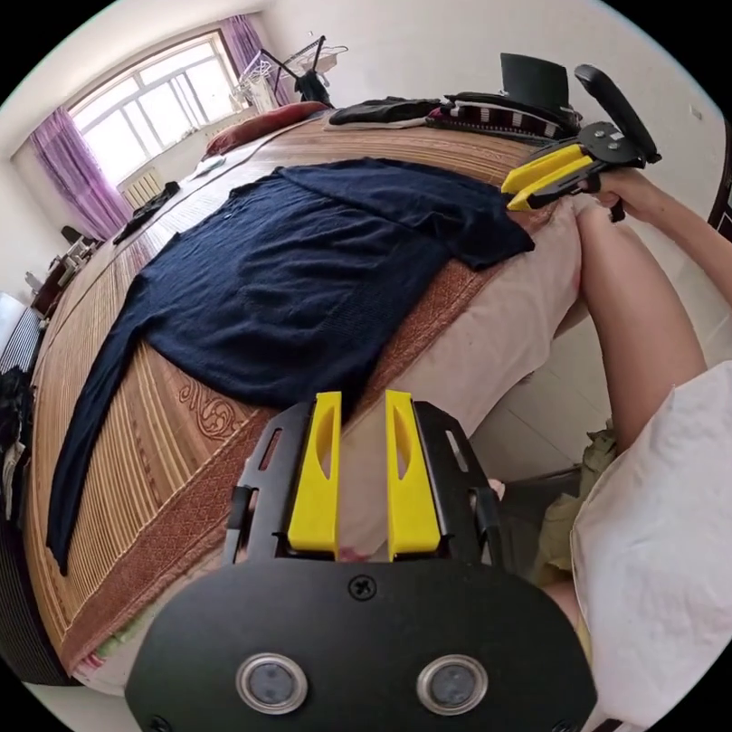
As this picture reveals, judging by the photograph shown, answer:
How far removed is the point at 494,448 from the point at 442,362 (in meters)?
0.803

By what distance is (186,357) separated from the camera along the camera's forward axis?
310mm

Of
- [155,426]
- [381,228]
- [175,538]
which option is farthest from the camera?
[381,228]

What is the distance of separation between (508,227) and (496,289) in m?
0.128

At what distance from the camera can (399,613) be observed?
3.7 centimetres

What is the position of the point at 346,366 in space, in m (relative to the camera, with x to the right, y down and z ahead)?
(-0.019, 0.000, 0.259)

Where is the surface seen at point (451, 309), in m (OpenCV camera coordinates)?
(0.101, -0.068, 0.291)

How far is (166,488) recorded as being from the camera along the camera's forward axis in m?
0.223

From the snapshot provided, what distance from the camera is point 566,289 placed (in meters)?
0.395

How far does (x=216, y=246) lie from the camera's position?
48.9 cm

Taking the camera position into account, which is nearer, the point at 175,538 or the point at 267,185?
the point at 175,538

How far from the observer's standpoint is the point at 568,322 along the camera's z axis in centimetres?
59.0

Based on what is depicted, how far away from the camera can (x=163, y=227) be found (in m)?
0.751

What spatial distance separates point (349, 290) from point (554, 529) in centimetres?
56.1

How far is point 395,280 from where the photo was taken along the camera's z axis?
1.047ft

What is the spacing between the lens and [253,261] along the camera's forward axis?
1.327ft

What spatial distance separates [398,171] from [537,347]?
0.488m

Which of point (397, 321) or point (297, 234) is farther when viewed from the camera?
point (297, 234)

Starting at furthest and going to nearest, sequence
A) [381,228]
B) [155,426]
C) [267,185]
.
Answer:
[267,185] > [381,228] > [155,426]

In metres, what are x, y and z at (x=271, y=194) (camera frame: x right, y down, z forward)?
(-0.254, -0.478, 0.599)

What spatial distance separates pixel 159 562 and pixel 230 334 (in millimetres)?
299

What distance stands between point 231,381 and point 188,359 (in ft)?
0.327

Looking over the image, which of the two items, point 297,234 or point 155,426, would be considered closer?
point 155,426
